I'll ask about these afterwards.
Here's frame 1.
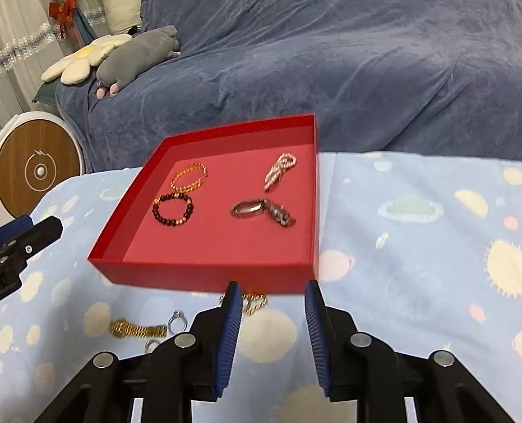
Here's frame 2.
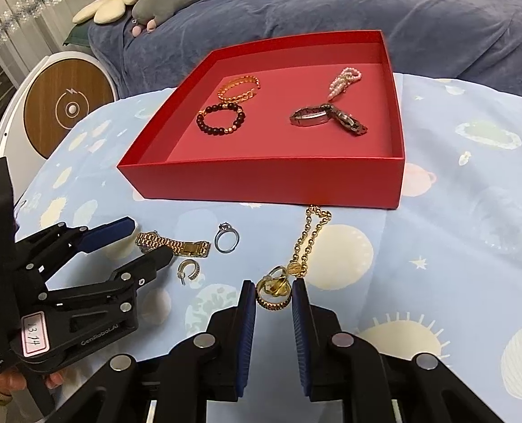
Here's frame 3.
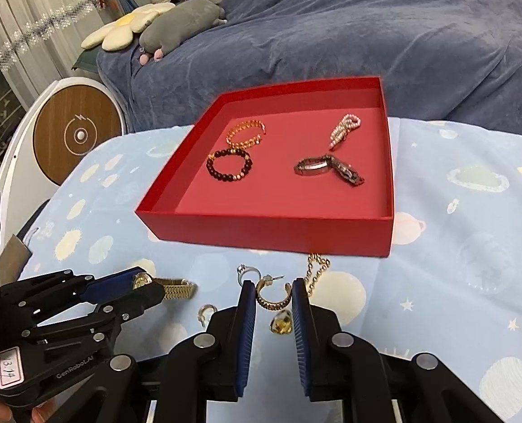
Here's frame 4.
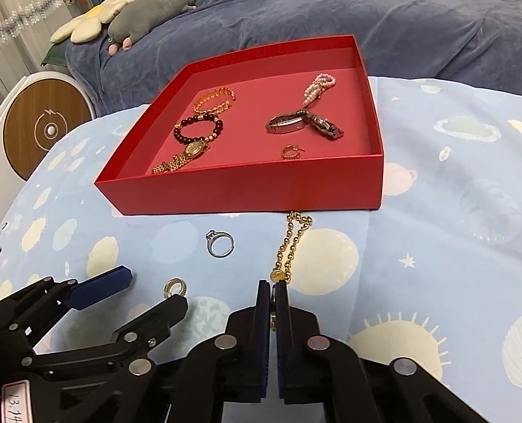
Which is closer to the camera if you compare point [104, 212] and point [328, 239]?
Point [328, 239]
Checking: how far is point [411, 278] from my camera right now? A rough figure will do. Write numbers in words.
One hundred forty-nine millimetres
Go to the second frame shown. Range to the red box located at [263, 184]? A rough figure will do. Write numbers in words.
Two hundred two millimetres
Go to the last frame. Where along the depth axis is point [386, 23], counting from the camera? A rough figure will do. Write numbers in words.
Five hundred forty-five millimetres
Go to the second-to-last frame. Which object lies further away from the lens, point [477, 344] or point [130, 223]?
Point [130, 223]
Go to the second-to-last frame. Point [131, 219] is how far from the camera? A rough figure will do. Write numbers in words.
Three hundred forty-nine millimetres
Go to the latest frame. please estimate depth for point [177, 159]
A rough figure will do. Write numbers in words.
Two hundred eighty millimetres
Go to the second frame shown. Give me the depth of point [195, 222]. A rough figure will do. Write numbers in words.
Two hundred thirty-five millimetres
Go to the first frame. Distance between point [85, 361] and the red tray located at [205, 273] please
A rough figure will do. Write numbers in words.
One hundred eighty-three millimetres
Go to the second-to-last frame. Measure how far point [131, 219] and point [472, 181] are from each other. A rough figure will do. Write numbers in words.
Four hundred eleven millimetres
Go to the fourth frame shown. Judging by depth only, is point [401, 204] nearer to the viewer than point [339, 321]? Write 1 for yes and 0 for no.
0
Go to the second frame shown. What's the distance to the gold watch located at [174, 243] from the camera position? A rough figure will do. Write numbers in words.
Two hundred twenty-seven millimetres
